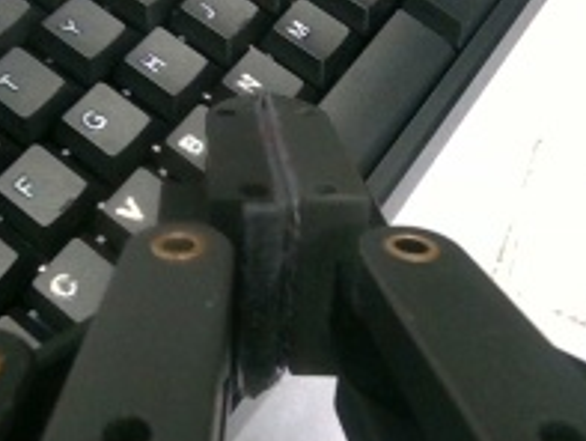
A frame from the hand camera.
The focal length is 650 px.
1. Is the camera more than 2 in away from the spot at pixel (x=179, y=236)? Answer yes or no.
yes
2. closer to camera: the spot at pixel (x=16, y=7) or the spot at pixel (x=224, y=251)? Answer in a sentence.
It looks like the spot at pixel (x=224, y=251) is nearer.
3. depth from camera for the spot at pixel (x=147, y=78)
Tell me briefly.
Close to 5.3 in.
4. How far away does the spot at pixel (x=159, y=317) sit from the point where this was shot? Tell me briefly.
Somewhere near 2.6 in.
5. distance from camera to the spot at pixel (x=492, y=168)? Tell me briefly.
Somewhere near 6.3 in.
